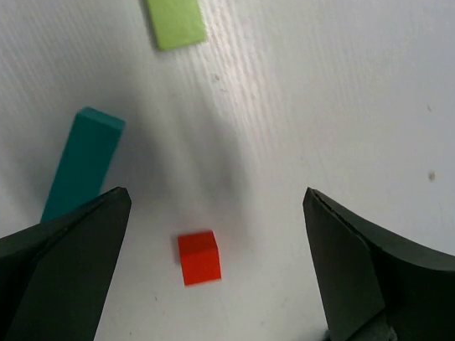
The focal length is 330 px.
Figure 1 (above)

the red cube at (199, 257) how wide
1.0 inches

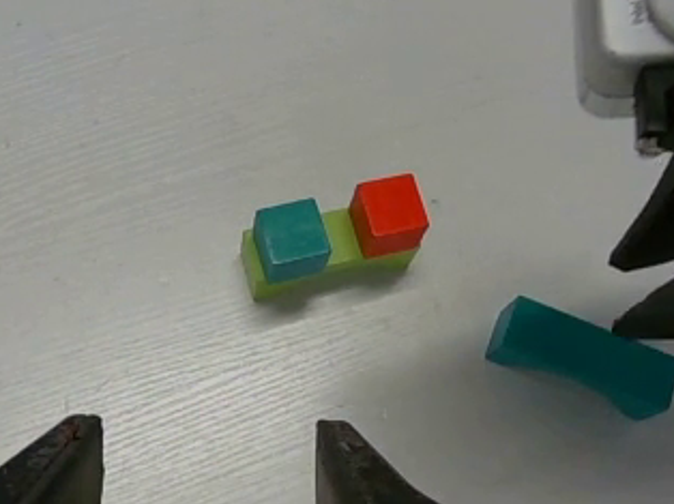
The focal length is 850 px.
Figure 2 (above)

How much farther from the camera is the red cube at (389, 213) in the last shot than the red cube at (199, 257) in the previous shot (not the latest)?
5.3 inches

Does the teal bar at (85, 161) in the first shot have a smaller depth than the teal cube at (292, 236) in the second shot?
Yep

